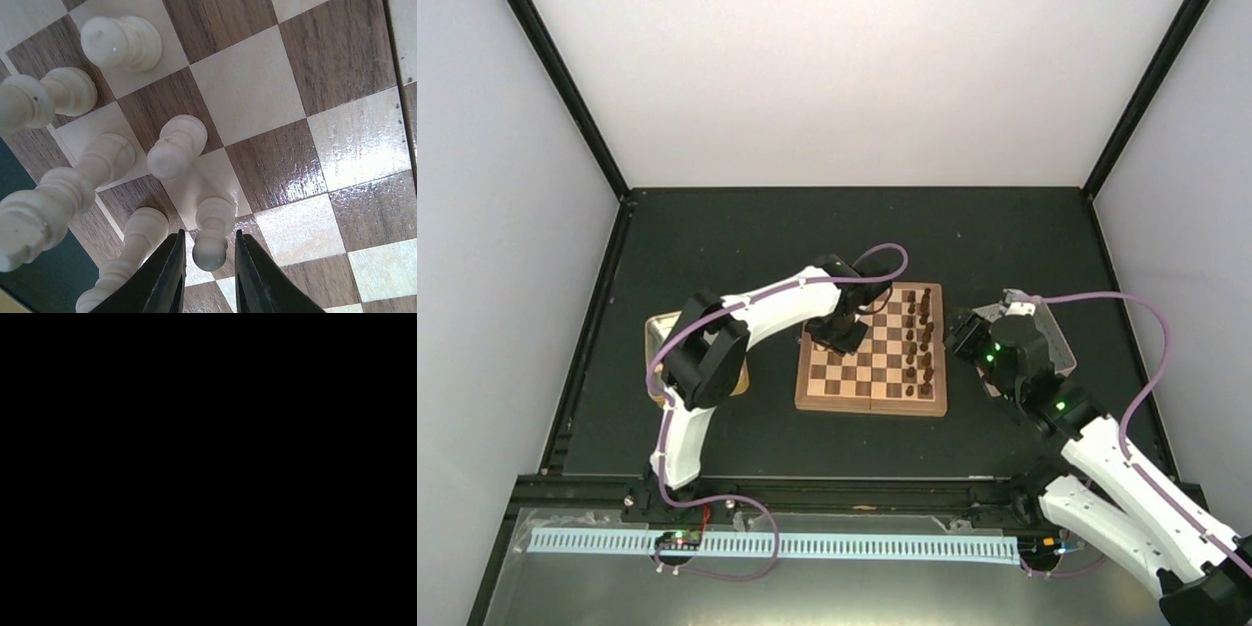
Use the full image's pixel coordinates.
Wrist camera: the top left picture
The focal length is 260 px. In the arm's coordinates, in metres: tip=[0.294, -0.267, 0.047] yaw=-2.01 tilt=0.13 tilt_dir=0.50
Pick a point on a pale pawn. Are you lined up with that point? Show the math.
Pale pawn: pixel (214, 218)
Spot straight below the gripper: (210, 246)
Offset right in the picture ≈ 0.001 m
Offset up in the picture ≈ 0.009 m
Picture right, in the arm's axes = (cos(yaw), sin(yaw)) = (cos(-2.01), sin(-2.01)) = (-0.425, -0.905)
Picture up, in the arm's axes = (-sin(yaw), cos(yaw)) = (0.905, -0.425)
Move = offset right × picture right + offset up × picture up = 0.001 × (-0.425, -0.905) + 0.009 × (0.905, -0.425) = (0.008, -0.005) m
New position = tip + move = (0.294, -0.267) + (0.008, -0.005) = (0.302, -0.272) m
Distance to move = √(0.008² + (-0.005)²) = 0.009 m
Lined up (within 0.02 m)? 0.009 < 0.02, so yes
